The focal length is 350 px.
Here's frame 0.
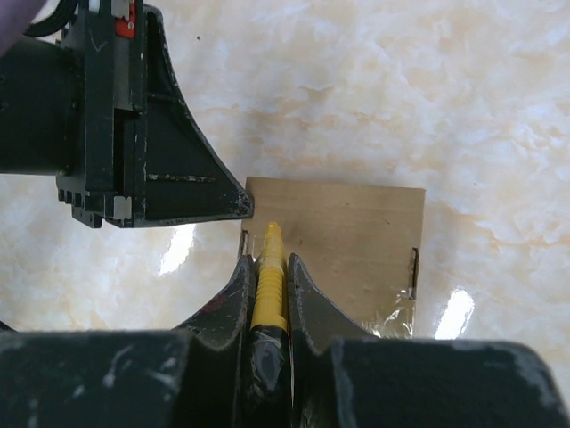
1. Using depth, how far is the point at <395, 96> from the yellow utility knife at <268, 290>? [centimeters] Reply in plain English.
I'd say 22.0 cm.
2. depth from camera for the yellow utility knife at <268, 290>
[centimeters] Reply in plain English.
Looks like 11.2 cm.
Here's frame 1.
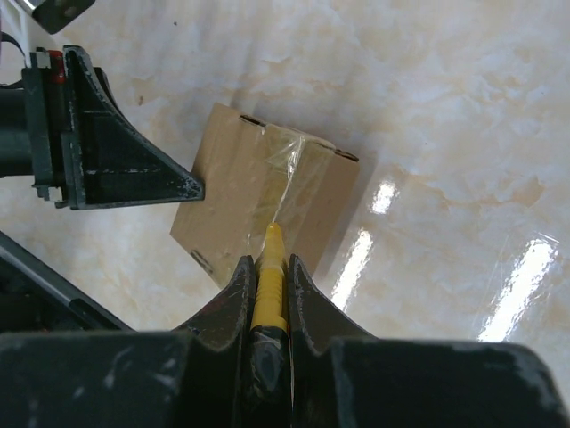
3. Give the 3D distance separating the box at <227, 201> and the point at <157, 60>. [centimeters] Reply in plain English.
Close to 19.8 cm.
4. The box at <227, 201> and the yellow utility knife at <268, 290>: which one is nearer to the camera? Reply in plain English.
The yellow utility knife.
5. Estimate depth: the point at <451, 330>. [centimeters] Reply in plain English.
I'd say 25.7 cm.
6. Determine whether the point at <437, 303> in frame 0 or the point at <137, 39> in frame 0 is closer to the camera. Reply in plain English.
The point at <137, 39> in frame 0, it seems.
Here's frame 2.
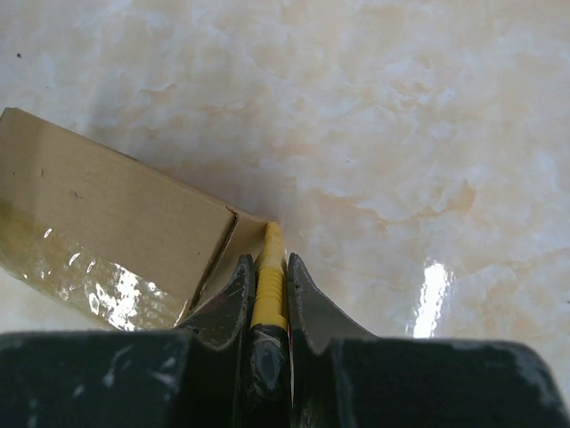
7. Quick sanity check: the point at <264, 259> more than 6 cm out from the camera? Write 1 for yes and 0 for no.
1
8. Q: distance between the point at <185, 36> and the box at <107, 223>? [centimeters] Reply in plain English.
Around 17.5 cm.
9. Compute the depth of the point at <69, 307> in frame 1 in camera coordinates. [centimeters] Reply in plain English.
41.5 cm or so.
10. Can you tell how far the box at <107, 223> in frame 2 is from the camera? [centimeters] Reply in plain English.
About 13.3 cm from the camera.
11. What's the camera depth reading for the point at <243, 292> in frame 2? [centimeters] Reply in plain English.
Roughly 10.3 cm.
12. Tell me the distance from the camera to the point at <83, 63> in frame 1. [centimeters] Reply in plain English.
Roughly 21.1 cm from the viewpoint.
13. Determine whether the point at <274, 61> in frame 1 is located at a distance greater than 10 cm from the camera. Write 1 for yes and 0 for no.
1
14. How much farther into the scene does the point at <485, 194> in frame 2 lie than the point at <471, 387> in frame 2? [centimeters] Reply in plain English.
The point at <485, 194> in frame 2 is farther by 18.3 cm.
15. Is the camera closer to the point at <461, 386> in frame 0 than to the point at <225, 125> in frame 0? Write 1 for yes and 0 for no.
1
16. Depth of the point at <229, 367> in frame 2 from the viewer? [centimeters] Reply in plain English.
Roughly 5.6 cm from the viewpoint.
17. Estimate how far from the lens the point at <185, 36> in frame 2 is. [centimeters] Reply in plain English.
24.8 cm.
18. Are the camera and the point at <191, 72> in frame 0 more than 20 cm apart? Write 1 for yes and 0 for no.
1
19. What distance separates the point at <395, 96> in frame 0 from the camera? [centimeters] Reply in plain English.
Approximately 27.2 cm.
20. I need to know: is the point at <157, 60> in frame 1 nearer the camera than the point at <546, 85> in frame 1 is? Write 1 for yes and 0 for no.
0
